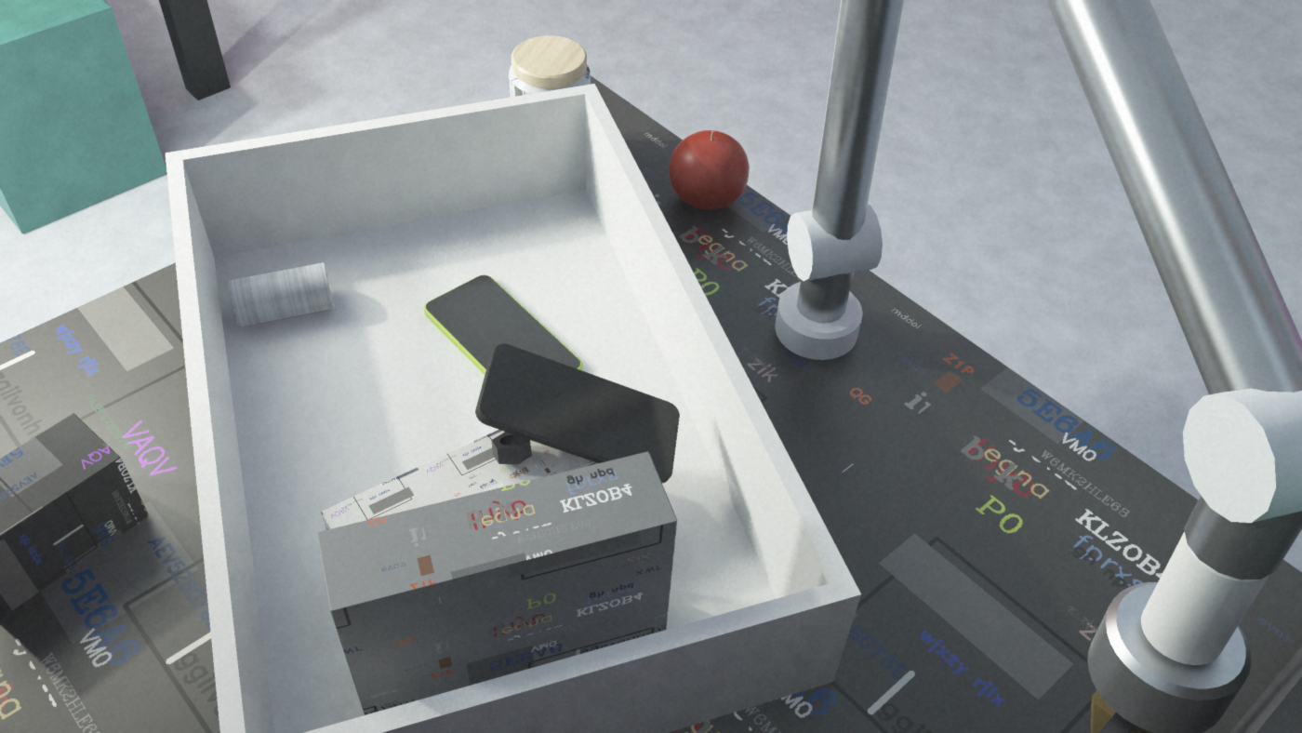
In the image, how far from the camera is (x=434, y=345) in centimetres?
105.2

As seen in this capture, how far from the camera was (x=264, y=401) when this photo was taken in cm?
100.0

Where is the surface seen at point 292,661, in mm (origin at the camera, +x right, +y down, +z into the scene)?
(-258, 213, 837)

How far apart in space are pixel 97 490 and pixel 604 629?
0.394m

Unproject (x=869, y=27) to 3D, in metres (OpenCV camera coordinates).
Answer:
(0.157, -0.245, 0.839)

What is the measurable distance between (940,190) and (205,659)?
175.6 centimetres

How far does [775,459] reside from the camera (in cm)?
82.9

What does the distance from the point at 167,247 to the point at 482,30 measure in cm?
88.4

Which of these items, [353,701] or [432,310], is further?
[432,310]

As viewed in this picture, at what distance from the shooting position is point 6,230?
208.1 cm

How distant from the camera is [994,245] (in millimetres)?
2149

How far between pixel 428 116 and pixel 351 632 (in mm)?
554

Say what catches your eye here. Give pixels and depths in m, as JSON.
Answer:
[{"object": "cylinder", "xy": [280, 294], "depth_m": 1.038}, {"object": "phone", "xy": [491, 323], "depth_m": 1.062}]

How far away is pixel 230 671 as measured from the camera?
0.704 m

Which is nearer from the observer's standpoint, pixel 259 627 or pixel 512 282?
pixel 259 627

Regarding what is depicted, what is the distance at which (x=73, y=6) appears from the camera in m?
1.933

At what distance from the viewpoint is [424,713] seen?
27.19 inches

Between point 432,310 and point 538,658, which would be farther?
point 432,310
